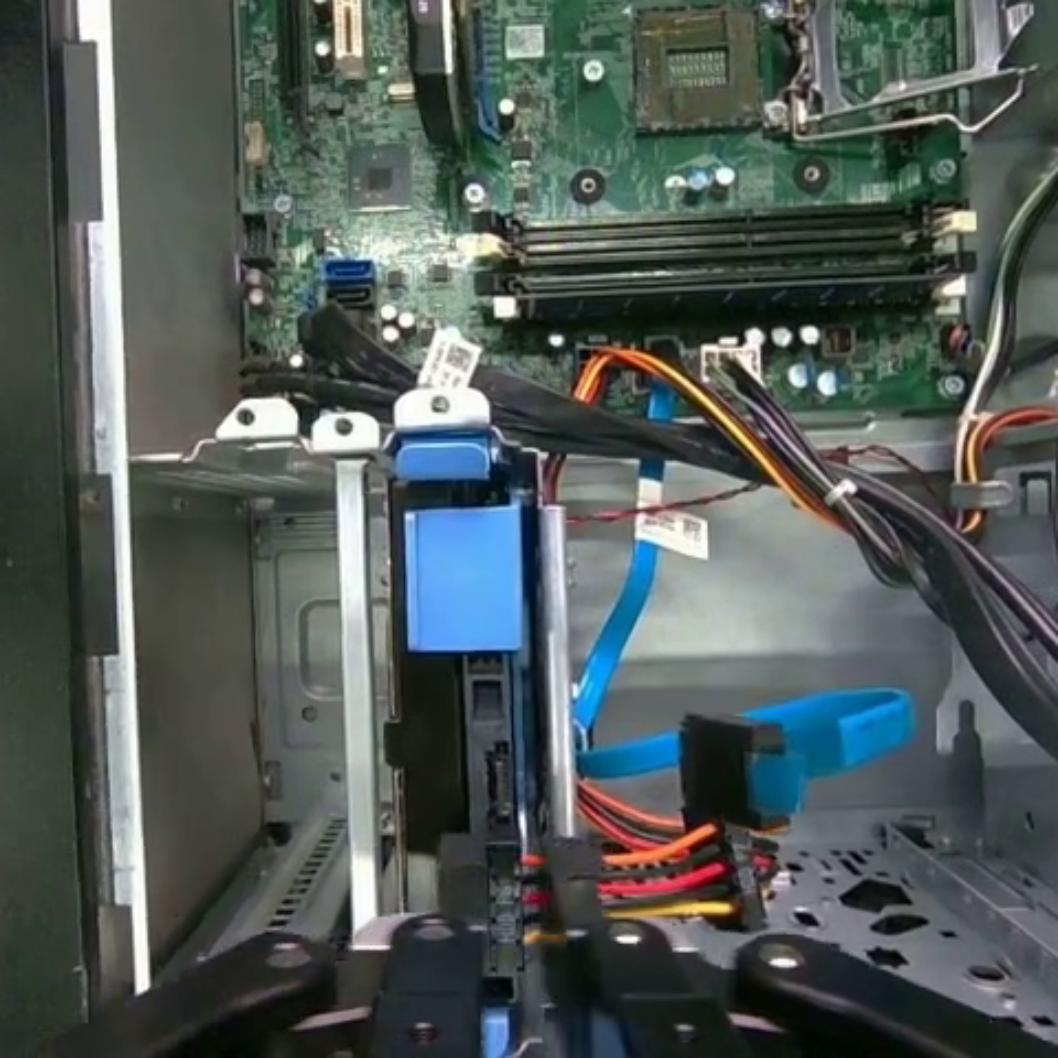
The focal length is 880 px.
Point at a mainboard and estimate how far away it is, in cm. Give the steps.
Location: (620, 166)
Edge pixels: (243, 206), (959, 206)
Size in the image = 959 - 243 = 716 px
True size ≈ 23.9 cm
Depth = focal length * true size / size in the image = 880 * 23.9 / 716 = 29.4 cm
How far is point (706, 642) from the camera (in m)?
0.315
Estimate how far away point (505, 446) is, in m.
0.163
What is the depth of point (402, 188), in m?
0.301
